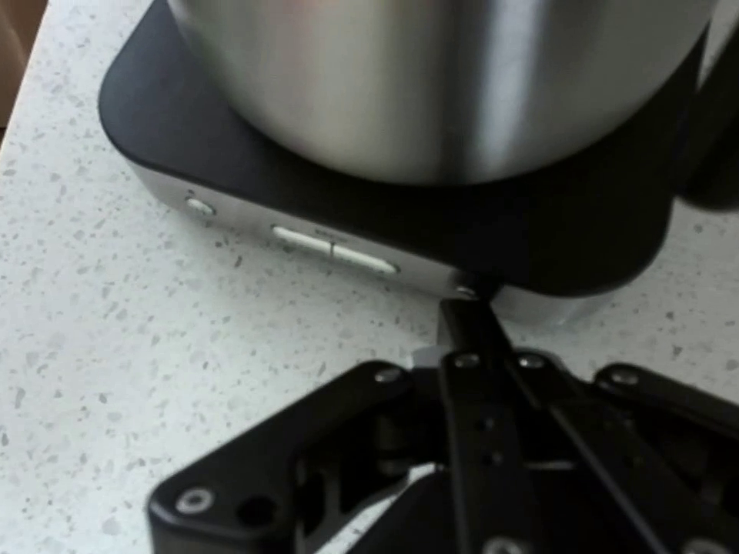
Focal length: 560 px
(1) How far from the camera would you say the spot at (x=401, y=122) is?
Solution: Maybe 12.9 cm.
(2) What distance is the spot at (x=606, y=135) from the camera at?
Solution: The depth is 16.3 cm.
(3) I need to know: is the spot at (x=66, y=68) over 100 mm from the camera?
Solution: Yes.
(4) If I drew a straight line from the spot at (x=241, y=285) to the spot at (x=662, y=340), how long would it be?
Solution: Just about 13.8 cm.
